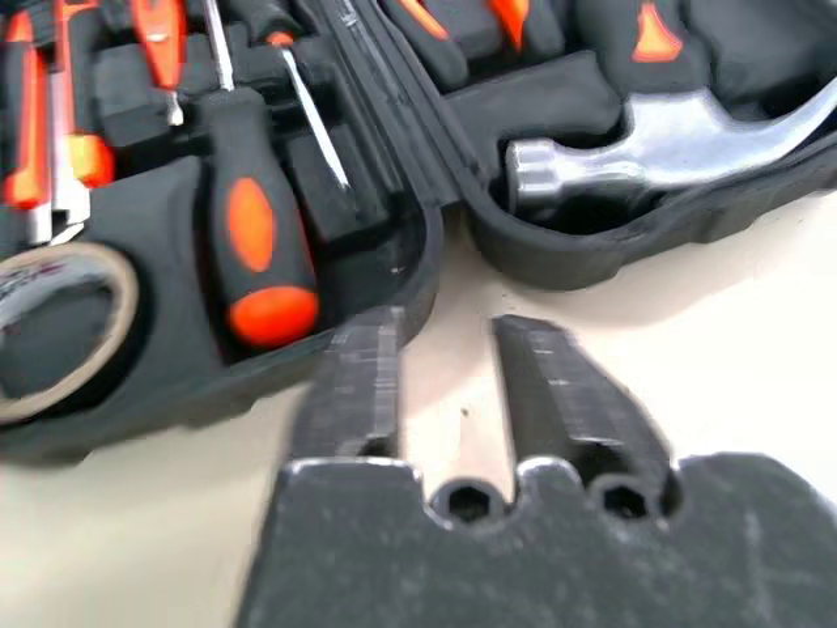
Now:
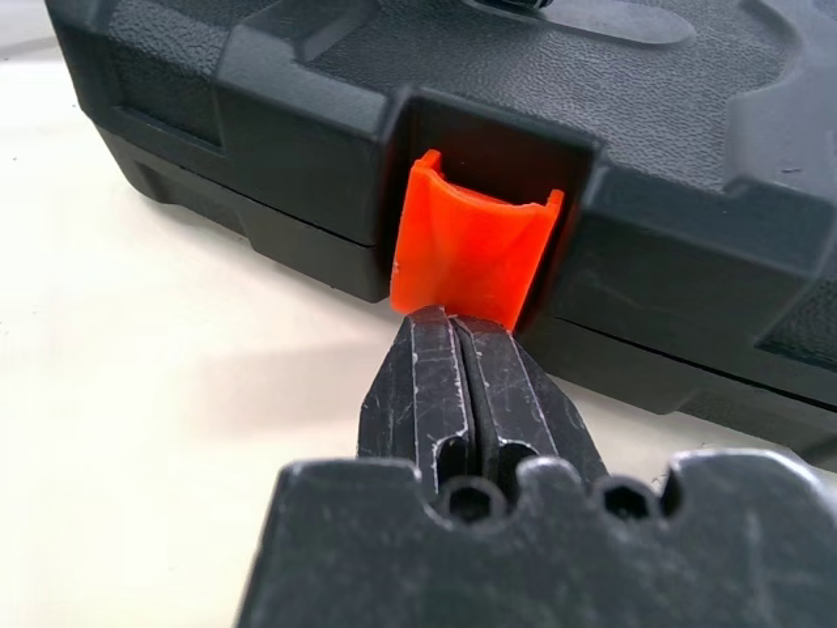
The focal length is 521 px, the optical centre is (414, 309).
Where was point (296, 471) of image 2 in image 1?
on the gripper
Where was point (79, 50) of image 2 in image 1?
out of view
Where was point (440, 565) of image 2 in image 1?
on the gripper
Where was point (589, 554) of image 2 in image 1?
on the gripper
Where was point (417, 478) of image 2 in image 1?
on the gripper
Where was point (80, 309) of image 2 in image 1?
out of view
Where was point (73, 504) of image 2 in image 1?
out of view
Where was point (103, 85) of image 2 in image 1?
out of view
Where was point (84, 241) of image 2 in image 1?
out of view
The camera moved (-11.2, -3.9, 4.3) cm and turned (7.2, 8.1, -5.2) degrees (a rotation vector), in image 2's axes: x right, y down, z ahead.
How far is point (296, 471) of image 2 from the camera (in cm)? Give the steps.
Match in image 1: it moves with the camera, so can't triangulate
Depth: about 5.2 cm
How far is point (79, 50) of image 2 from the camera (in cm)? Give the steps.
Match in image 1: out of view, so can't triangulate
Depth: about 10.8 cm
